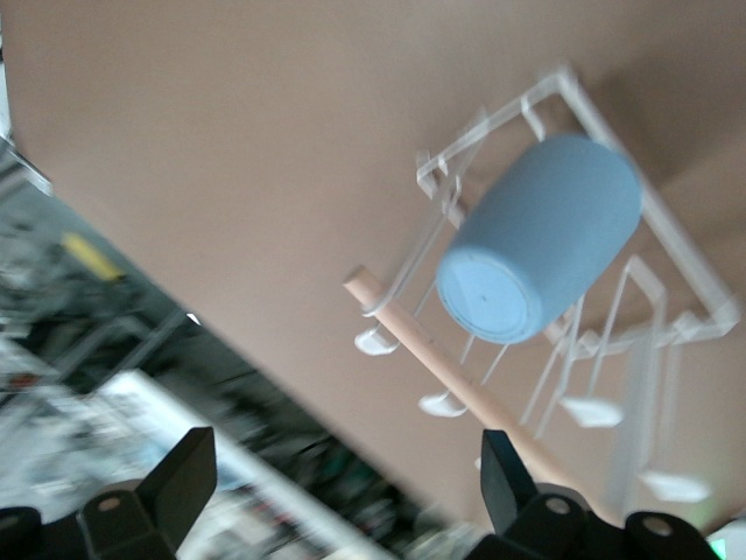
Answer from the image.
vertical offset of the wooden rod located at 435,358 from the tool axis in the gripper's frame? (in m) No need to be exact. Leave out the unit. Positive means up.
0.02
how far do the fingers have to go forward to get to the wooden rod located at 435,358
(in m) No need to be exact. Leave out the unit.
0.06
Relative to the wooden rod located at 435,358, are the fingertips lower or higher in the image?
lower
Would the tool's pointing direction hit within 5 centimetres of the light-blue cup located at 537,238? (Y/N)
N
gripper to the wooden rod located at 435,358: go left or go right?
right
